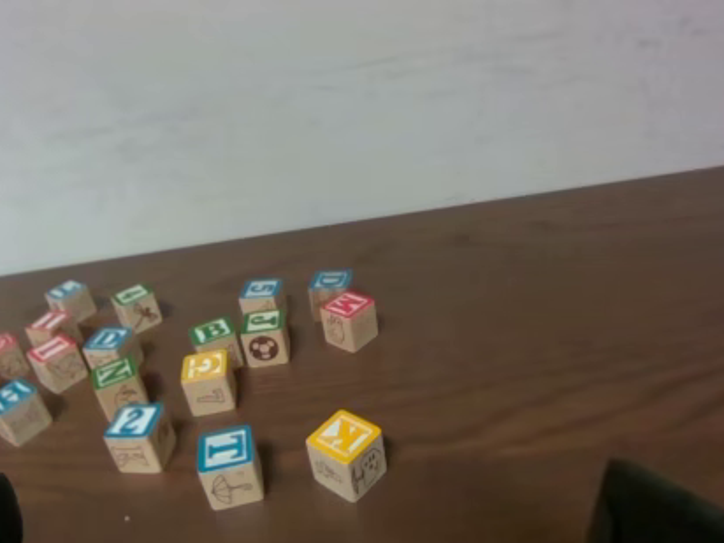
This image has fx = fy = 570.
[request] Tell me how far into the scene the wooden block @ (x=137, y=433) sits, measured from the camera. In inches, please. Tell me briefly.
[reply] The wooden block @ (x=137, y=433) is at a depth of 13.0 in.
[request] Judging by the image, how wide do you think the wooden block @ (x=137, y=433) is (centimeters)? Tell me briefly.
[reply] The real width of the wooden block @ (x=137, y=433) is roughly 4.1 cm.
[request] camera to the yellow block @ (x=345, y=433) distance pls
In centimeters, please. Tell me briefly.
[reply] The depth of the yellow block @ (x=345, y=433) is 29.9 cm.
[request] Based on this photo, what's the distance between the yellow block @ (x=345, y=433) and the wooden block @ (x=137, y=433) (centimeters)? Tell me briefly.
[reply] Measured point to point, the yellow block @ (x=345, y=433) and the wooden block @ (x=137, y=433) are 12.2 cm apart.
